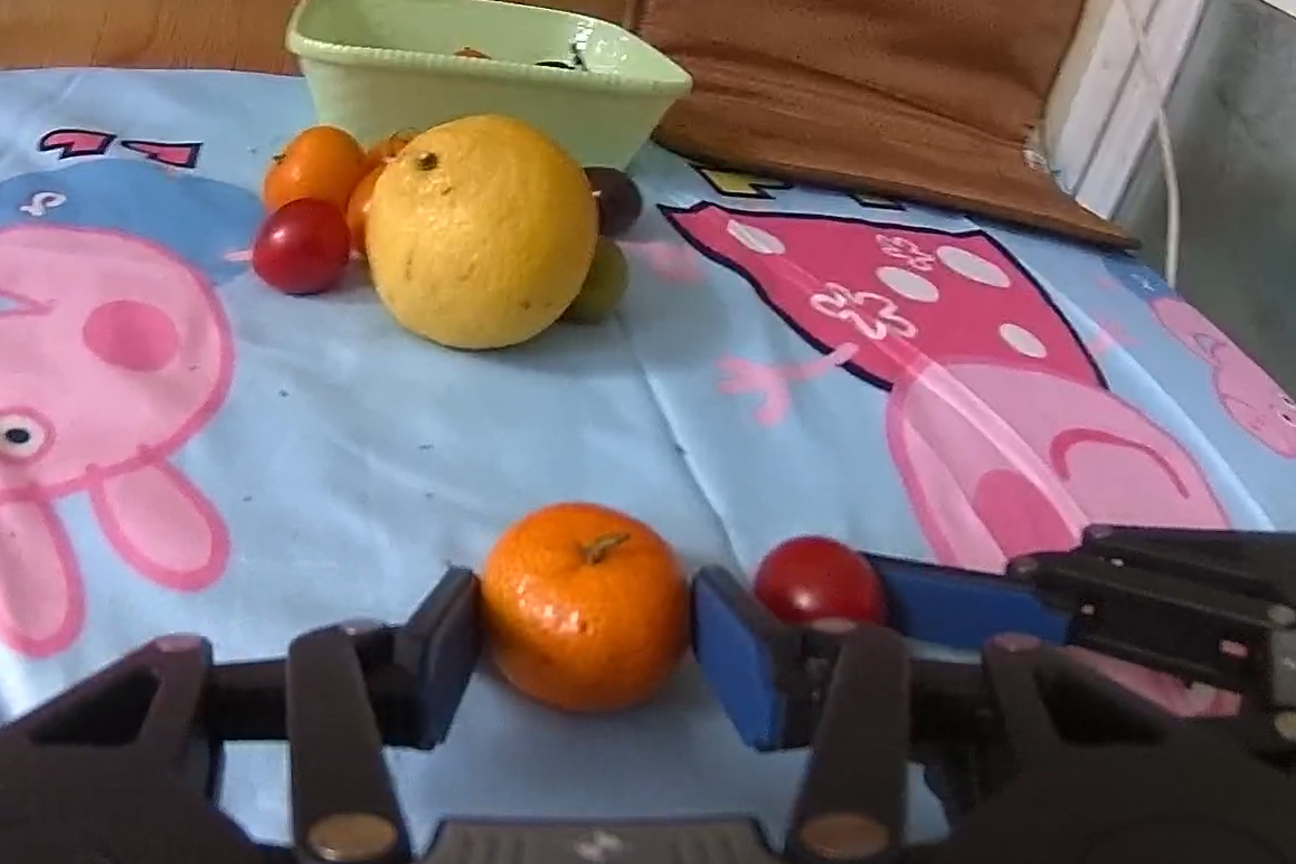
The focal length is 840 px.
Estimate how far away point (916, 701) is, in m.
0.09
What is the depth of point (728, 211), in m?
0.36
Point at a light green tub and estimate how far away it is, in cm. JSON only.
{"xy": [478, 85], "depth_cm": 29.8}
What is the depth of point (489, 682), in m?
0.15
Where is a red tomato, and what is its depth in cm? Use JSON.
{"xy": [301, 245], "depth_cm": 22.7}
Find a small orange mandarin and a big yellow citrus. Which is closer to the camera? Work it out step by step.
Small orange mandarin: pixel (584, 605), depth ~ 13.9 cm
Big yellow citrus: pixel (480, 230), depth ~ 20.2 cm
Compare the depths: 13.9 < 20.2
Closer to the camera: small orange mandarin
